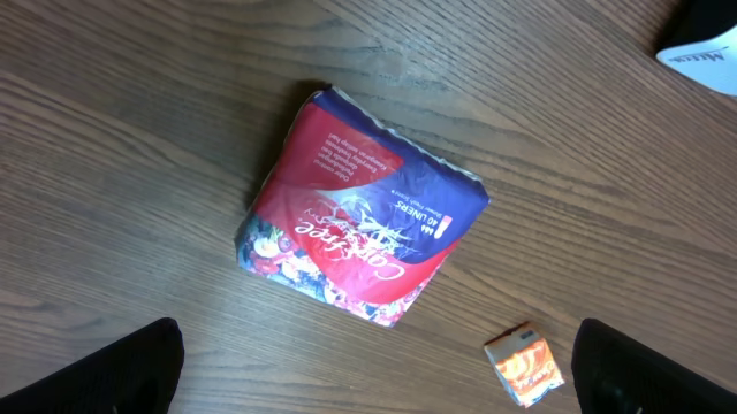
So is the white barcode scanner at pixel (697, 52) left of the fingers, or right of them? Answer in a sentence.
To grasp the white barcode scanner at pixel (697, 52), the jaws have to slide right.
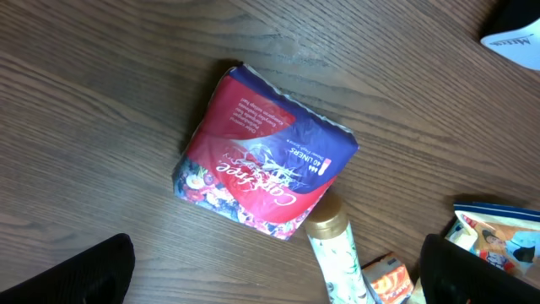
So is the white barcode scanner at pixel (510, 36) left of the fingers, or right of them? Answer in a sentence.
To grasp the white barcode scanner at pixel (510, 36), the jaws have to slide right.
